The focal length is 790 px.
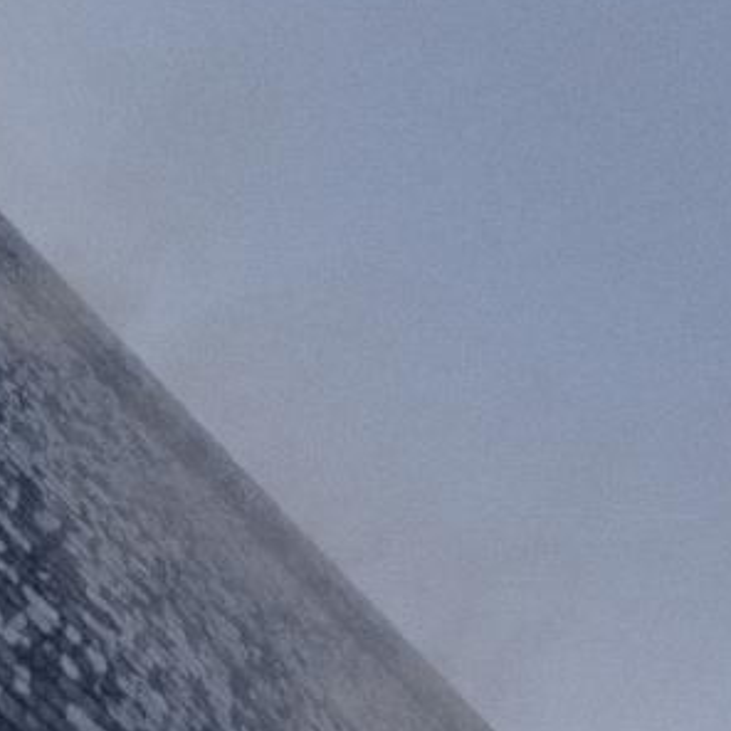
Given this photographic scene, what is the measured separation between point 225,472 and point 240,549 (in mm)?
1647

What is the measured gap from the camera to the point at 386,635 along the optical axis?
16.0m

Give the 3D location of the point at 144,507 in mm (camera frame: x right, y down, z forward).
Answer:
(-3184, 1964, 11132)

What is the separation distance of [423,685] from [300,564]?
368 centimetres

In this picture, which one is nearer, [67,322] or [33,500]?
[33,500]

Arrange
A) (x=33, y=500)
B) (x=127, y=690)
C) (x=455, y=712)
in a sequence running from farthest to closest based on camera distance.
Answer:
(x=455, y=712)
(x=33, y=500)
(x=127, y=690)

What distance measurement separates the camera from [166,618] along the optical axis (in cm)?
982

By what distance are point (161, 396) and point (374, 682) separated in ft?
20.2

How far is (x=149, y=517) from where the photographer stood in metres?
11.1

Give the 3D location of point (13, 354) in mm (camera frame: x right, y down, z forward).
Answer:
(-4915, -169, 10507)

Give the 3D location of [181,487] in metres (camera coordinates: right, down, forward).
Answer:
(-3.03, 1.92, 12.69)

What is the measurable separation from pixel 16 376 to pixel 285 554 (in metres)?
6.35

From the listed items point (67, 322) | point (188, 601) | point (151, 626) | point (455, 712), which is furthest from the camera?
point (455, 712)

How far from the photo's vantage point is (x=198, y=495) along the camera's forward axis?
1313 centimetres

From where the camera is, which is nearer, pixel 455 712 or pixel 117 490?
pixel 117 490

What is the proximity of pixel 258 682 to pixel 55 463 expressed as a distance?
3969mm

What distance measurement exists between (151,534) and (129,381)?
3.45 m

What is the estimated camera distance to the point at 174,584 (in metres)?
10.5

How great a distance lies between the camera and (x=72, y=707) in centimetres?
739

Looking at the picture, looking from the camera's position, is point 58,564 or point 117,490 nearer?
point 58,564

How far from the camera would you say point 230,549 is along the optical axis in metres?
12.9

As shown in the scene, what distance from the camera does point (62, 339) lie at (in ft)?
40.2

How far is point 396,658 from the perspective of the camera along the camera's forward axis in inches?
628
